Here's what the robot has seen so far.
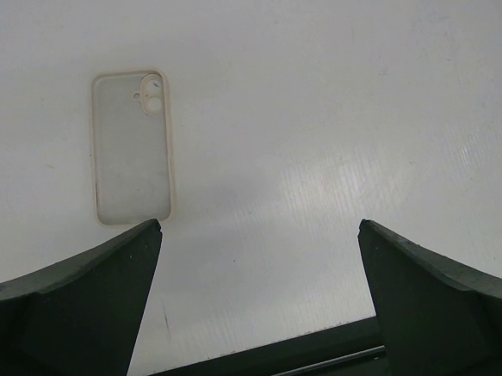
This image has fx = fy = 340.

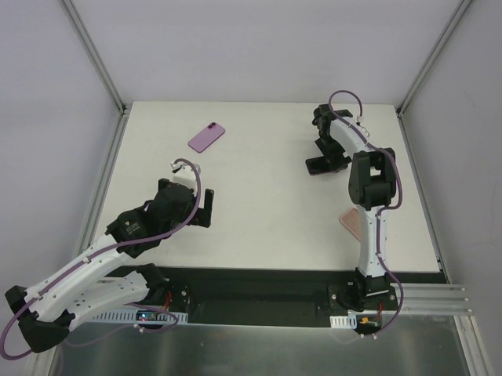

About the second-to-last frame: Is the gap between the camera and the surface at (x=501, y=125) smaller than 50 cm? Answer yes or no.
Yes.
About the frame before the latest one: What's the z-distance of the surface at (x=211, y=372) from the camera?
32.0 cm.
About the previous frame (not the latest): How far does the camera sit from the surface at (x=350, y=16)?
32.8 cm.
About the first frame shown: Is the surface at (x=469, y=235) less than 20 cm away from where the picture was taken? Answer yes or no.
No.
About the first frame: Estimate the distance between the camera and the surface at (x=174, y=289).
32.3 cm.
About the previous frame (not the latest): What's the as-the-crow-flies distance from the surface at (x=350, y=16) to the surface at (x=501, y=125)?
18.2 cm.
